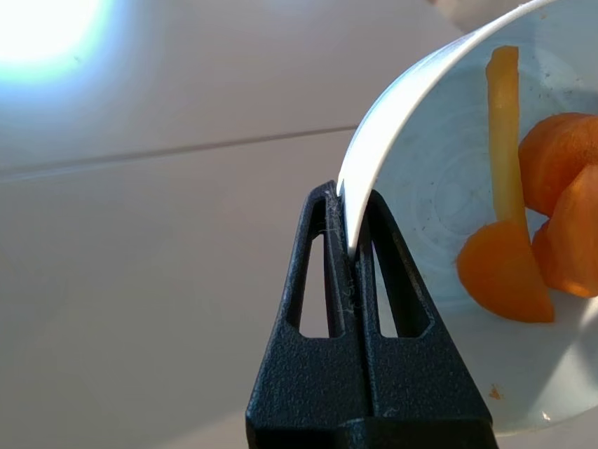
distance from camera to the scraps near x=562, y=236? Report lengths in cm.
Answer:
17 centimeters
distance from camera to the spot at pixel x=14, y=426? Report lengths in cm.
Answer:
23 centimeters
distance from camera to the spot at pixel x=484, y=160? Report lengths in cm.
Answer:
17 centimeters
